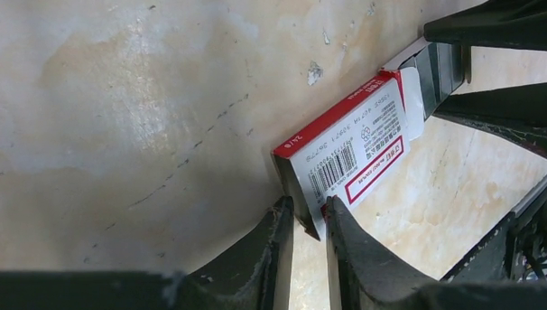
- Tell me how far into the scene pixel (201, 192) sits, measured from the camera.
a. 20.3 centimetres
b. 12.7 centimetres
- b.
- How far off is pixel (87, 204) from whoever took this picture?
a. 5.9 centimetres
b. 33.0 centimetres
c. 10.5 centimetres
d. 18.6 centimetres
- c.
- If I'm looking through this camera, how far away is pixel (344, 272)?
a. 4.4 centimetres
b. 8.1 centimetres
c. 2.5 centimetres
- b.
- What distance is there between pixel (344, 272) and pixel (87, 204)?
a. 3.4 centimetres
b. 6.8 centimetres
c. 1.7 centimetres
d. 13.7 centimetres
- b.
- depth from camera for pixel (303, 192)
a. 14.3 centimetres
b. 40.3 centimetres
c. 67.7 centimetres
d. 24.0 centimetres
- a.
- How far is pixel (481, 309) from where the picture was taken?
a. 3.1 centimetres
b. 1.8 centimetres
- a.
